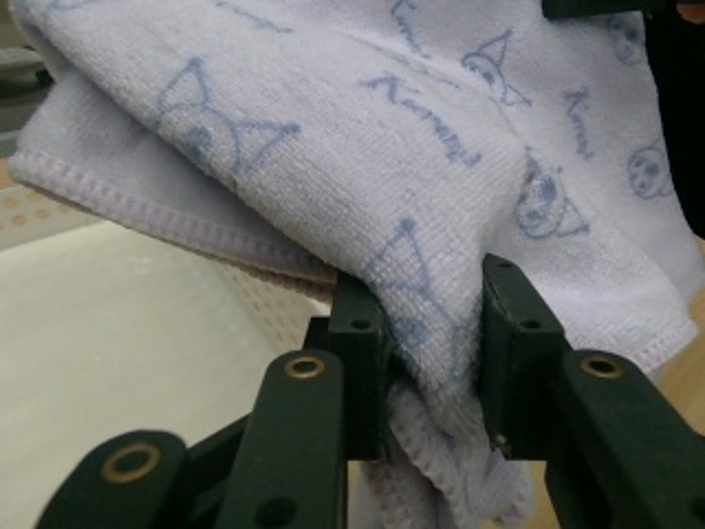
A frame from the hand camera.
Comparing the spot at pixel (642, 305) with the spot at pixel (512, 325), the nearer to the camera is the spot at pixel (512, 325).
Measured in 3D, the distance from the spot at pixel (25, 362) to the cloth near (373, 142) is 305 mm.
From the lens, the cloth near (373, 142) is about 88 mm away.
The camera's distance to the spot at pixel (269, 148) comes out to 84 mm.
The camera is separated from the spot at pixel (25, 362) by 300 mm.
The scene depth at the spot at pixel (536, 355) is 74 mm.
